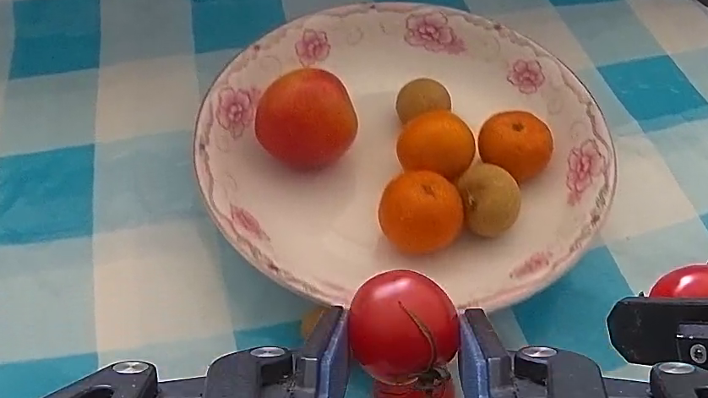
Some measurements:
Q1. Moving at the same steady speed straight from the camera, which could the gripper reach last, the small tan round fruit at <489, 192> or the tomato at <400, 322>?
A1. the small tan round fruit

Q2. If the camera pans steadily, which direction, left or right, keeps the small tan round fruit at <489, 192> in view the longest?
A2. right

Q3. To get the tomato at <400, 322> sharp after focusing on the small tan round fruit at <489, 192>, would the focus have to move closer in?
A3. yes

